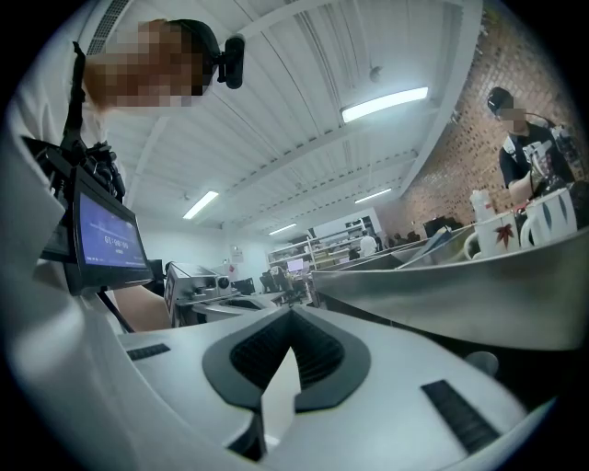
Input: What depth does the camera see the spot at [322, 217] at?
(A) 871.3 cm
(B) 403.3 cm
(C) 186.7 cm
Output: B
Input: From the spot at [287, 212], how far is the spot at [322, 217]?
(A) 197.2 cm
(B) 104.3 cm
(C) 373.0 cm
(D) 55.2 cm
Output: B
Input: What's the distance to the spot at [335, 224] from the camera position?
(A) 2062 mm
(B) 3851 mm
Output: B
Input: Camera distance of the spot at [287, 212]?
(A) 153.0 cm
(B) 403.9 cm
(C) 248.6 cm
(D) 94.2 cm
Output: B
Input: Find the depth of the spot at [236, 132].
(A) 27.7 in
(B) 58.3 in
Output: B
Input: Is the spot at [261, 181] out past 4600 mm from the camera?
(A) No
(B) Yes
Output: A
